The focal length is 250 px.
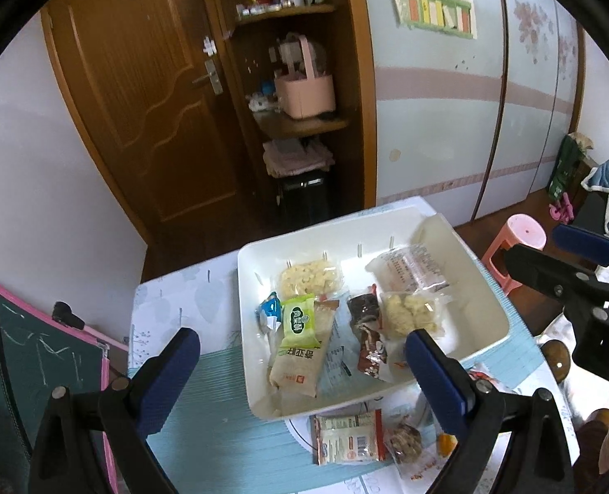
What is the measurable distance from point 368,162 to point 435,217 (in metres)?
0.54

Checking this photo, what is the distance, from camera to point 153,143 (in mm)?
1107

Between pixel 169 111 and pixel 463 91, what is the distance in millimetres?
1349

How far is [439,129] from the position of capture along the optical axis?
0.83m

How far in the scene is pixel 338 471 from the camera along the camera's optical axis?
21.3cm

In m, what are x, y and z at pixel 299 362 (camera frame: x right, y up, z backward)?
(-0.006, -0.138, -0.283)

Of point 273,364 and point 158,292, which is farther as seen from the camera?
point 158,292

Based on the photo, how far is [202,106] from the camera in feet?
3.54

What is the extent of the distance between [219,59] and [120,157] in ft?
2.45

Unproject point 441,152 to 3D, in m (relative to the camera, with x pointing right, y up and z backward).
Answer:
(0.585, 0.407, -0.916)

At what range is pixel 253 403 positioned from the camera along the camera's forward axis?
0.704ft

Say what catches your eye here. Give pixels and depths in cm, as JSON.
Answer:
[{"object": "table", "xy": [223, 446], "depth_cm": 24.7}, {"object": "white tray", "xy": [483, 294], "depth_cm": 27.0}]

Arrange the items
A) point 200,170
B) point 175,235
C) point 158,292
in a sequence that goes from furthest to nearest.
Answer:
point 175,235, point 200,170, point 158,292

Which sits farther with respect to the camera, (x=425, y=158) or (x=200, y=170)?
(x=200, y=170)

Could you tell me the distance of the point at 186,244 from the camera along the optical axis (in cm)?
152.0

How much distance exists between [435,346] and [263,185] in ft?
4.76

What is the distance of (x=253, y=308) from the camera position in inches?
13.18

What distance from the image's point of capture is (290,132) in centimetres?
79.1
